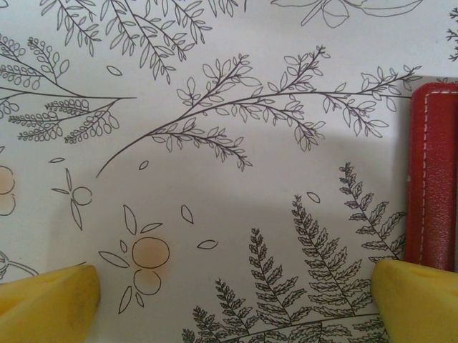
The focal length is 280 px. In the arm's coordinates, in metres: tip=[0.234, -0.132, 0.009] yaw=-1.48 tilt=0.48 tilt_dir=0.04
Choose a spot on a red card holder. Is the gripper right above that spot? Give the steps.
Red card holder: at (430, 246)
Spot straight below the gripper: (236, 273)
Offset right in the image ≈ 0.061 m
Offset up in the image ≈ 0.009 m
Image right, in the arm's axes = (cos(yaw), sin(yaw)) = (cos(-1.48), sin(-1.48)) = (0.091, -0.996)
Image up, in the arm's axes = (-sin(yaw), cos(yaw)) = (0.996, 0.091)
Move = offset right * image right + offset up * image up = 0.061 * (0.091, -0.996) + 0.009 * (0.996, 0.091) = (0.015, -0.060) m
Goal = tip + move = (0.234, -0.132) + (0.015, -0.060) = (0.249, -0.192) m
Distance to move = sqrt(0.015^2 + (-0.060)^2) = 0.062 m
Lined up (within 0.02 m)? 0.062 >= 0.02, so no
